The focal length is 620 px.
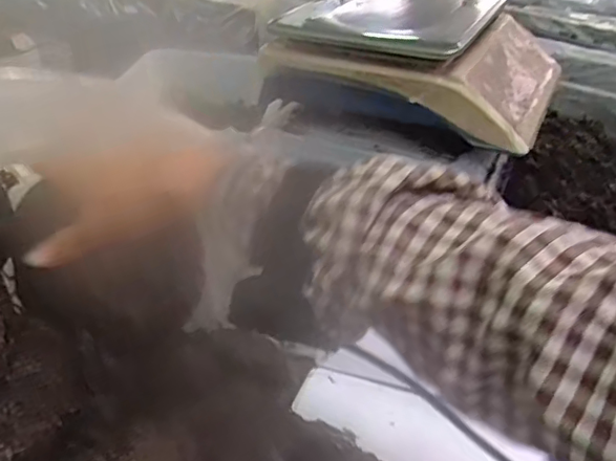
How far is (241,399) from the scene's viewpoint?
1.789ft

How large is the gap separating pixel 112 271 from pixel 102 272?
11 millimetres

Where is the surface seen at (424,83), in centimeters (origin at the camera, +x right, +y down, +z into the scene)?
(12.8, -16.2, 67.3)

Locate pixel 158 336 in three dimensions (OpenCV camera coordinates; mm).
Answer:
(-144, 103, 607)

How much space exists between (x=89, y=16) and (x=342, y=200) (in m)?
1.197

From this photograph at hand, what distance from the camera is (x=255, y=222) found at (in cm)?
32.7

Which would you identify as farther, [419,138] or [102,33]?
[102,33]

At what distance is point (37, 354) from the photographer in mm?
577

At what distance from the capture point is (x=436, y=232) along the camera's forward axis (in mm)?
285

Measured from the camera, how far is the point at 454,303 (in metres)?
0.268

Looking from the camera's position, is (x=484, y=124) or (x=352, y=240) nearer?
(x=352, y=240)

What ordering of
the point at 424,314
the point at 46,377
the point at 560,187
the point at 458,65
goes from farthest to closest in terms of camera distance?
1. the point at 560,187
2. the point at 458,65
3. the point at 46,377
4. the point at 424,314

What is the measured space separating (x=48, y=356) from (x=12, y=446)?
3.77 inches

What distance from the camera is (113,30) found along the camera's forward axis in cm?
129.7

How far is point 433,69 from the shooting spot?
67.5 centimetres

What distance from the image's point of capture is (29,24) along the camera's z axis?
1.341 meters

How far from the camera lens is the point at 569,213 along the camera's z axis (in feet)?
2.686

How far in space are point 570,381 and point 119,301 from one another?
1.596 feet

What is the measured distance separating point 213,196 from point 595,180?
68.3 centimetres

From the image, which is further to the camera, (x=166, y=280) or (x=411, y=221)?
(x=166, y=280)

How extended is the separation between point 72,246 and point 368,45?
432mm

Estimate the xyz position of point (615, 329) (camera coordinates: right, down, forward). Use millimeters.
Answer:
(116, 37, 232)

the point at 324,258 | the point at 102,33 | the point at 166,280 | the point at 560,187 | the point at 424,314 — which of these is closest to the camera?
the point at 424,314
